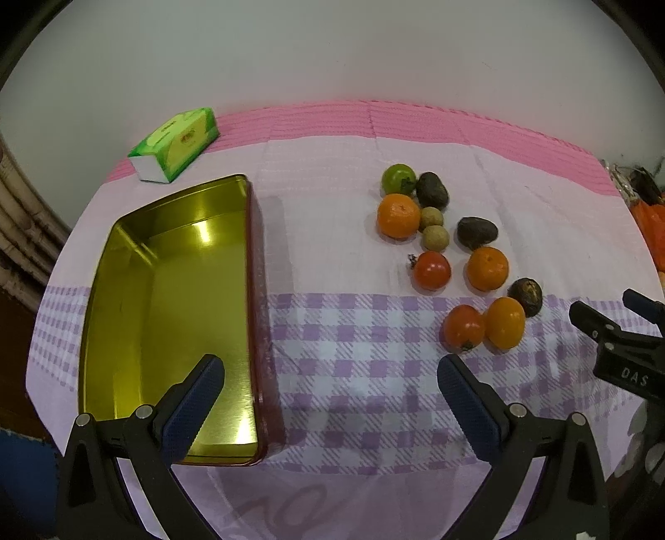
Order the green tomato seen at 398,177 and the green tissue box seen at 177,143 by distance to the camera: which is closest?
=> The green tomato.
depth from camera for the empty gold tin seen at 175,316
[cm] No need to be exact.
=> 20 centimetres.
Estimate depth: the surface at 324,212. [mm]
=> 250 millimetres.
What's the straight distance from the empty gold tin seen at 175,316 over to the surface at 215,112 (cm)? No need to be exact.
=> 44 centimetres.
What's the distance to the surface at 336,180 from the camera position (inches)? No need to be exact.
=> 11 inches.
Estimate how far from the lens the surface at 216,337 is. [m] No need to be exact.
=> 0.19 metres.
